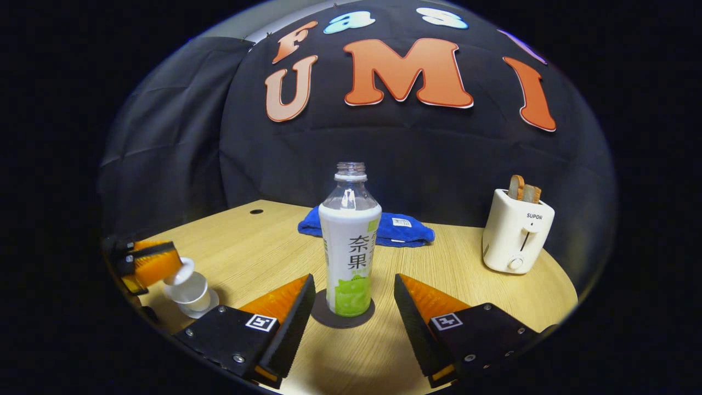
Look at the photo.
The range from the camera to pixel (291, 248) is 350 millimeters.
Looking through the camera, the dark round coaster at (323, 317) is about 175 millimeters away.
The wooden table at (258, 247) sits 340 millimeters from the camera.
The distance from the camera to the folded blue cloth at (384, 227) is 400 millimeters.
